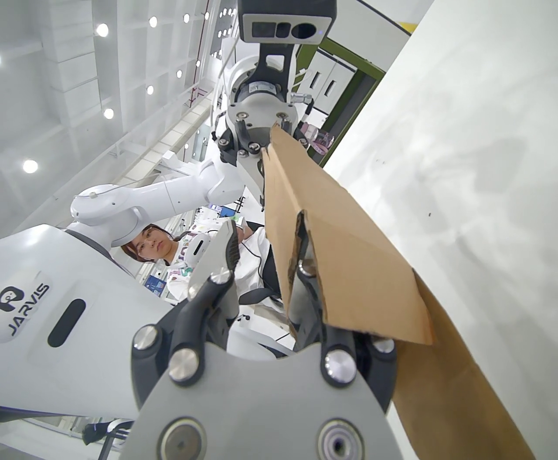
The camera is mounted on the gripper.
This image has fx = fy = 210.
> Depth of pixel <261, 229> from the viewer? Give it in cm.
95.5 centimetres
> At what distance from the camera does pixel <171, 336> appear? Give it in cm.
6.9 centimetres
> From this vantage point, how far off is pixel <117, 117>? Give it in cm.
403.9 centimetres
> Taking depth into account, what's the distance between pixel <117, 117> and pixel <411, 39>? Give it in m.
5.355 metres
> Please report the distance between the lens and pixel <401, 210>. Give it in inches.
11.3 inches
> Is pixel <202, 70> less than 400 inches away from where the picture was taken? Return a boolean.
true
